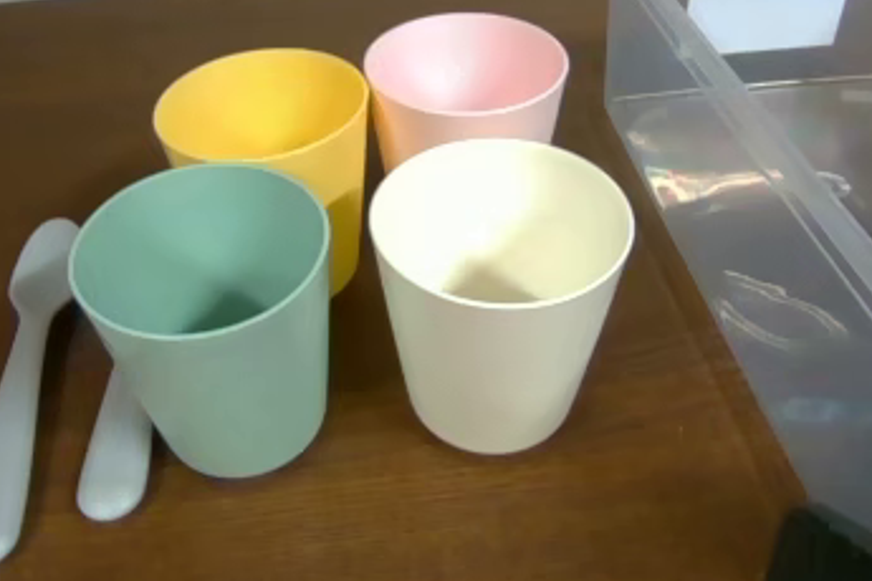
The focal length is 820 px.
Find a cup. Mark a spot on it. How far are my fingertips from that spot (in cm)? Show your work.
Where the fingertips would meet: at (378, 552), depth ≈ 9.5 cm
Cup: at (200, 248), depth ≈ 28.0 cm
Ahead = object depth - fingertip depth = 28.0 - 9.5 = 18.5 cm
Right of the fingertips ≈ -6.3 cm
Down from the fingertips ≈ -3.8 cm
Total distance = √(ahead² + right² + down²) = √(18.5² + (-6.3)² + (-3.8)²) = 19.9 cm
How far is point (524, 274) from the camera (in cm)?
28.6
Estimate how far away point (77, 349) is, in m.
0.324
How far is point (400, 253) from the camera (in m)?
0.258
